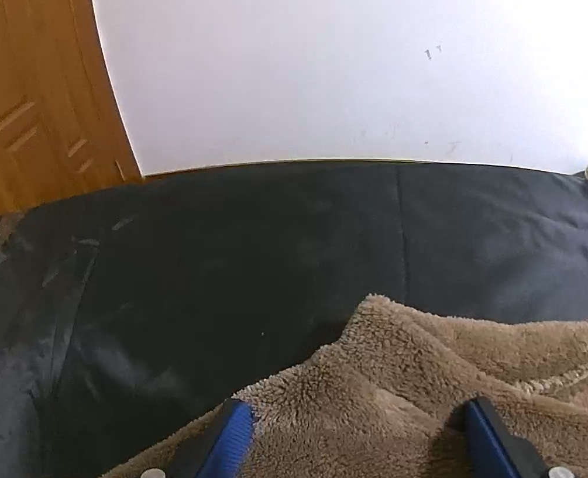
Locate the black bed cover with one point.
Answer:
(247, 262)

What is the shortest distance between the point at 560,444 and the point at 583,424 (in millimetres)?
12

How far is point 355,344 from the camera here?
116mm

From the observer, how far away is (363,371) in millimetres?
110

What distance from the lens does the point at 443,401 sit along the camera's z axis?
98mm

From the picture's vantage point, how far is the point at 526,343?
0.347 ft

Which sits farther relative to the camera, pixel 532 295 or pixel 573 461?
pixel 532 295

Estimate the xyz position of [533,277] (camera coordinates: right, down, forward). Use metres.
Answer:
(0.109, 0.014, 0.136)

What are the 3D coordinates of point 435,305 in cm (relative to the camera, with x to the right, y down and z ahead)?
(5.7, 2.6, 13.5)

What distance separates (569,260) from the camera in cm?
13.9

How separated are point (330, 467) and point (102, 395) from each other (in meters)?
0.103

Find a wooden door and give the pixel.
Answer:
[13, 87]

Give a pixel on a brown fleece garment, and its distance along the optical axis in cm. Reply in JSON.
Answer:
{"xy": [363, 457], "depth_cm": 9.1}

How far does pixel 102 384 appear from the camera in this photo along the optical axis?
0.132m

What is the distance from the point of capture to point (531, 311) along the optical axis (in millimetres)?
125

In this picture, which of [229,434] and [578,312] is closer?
[229,434]

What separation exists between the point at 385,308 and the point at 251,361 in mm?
55

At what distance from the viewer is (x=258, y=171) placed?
215 millimetres

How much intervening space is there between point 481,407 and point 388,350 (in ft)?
0.121
